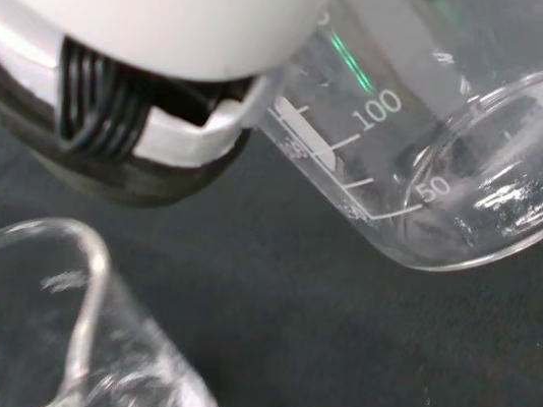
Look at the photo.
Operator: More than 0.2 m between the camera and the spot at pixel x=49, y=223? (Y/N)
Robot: Y
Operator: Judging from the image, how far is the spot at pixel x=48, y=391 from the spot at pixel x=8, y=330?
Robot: 0.048 m or so.
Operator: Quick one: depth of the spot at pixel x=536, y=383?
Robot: Roughly 0.214 m.
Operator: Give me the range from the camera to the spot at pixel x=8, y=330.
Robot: 0.309 m or so.
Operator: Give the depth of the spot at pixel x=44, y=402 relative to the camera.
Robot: Roughly 0.274 m.
